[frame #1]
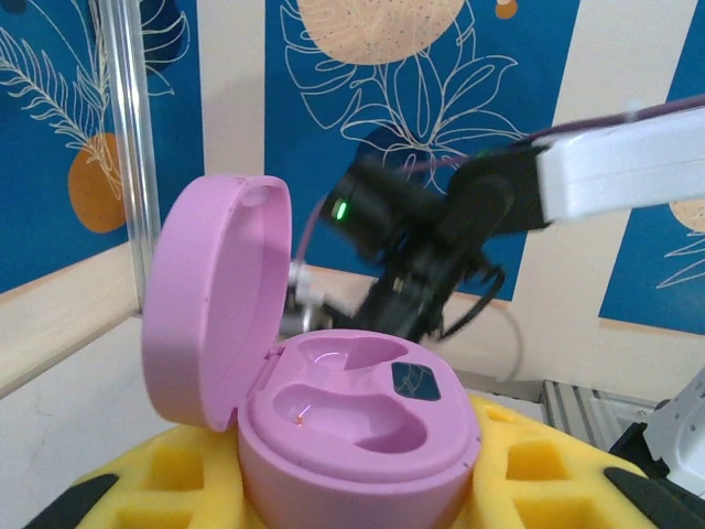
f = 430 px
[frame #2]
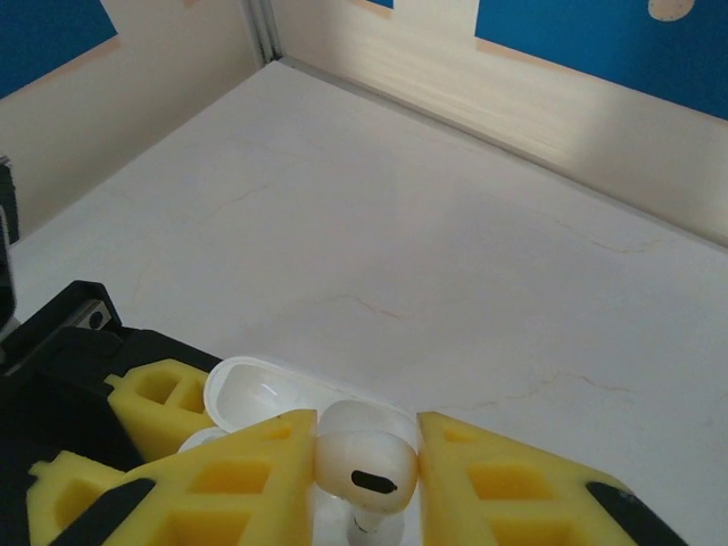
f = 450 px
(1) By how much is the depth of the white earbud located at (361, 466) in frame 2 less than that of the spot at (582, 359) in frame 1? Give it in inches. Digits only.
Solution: 23.0
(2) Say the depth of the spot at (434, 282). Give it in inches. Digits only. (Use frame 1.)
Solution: 12.9
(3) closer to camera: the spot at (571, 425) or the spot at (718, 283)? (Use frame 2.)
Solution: spot at (571, 425)
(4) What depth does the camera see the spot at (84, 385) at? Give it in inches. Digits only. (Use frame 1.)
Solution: 23.7
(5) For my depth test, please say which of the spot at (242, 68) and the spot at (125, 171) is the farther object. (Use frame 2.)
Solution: spot at (242, 68)
